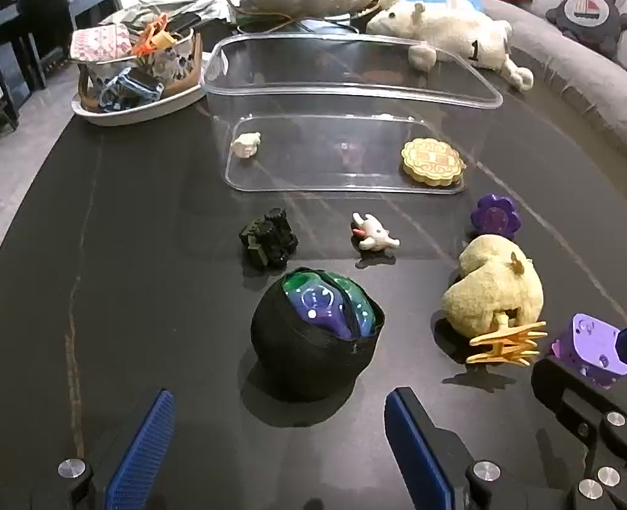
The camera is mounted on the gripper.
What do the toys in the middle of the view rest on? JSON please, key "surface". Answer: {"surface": "dark tabletop with light veins"}
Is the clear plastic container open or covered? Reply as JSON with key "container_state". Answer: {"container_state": "open"}
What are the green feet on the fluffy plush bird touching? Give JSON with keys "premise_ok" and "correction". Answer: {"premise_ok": false, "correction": "the plush bird's feet are orange-yellow, not green"}
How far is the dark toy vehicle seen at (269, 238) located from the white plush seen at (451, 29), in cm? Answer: ~54.6 centimetres
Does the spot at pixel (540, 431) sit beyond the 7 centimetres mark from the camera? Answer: yes
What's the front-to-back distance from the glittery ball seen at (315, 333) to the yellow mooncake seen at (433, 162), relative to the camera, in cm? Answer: ~13.9 centimetres
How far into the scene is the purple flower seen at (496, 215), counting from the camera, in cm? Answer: ~27.1 centimetres
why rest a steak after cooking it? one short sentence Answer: Resting lets the juices redistribute so less runs out when you cut it.
